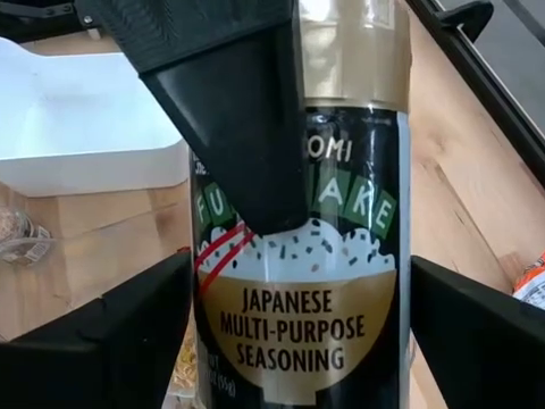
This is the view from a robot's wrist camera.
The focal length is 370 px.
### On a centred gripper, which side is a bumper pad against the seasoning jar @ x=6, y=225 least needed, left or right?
right

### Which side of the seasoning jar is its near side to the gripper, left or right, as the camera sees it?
right

